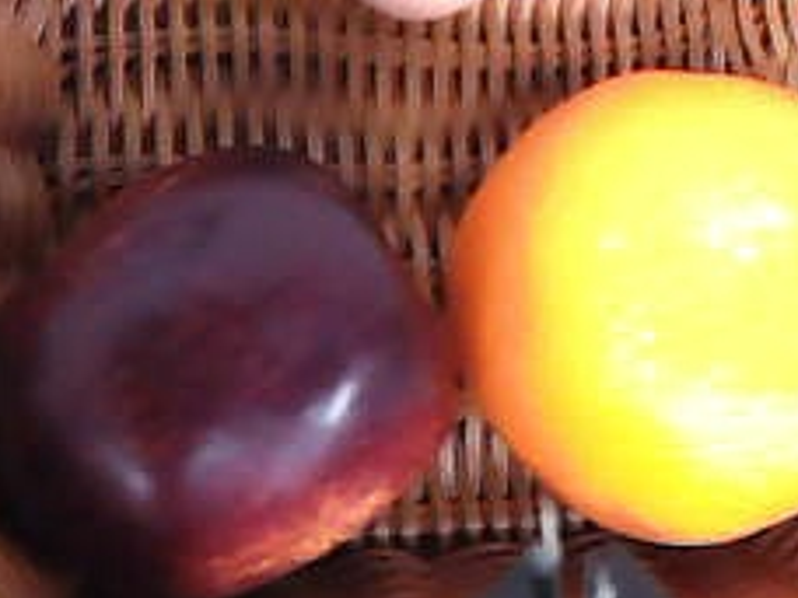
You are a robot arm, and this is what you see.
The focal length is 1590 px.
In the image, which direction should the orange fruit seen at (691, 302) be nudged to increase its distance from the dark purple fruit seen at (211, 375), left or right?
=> right
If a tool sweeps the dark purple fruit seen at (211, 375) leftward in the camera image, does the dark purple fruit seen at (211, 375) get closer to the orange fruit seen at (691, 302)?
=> no
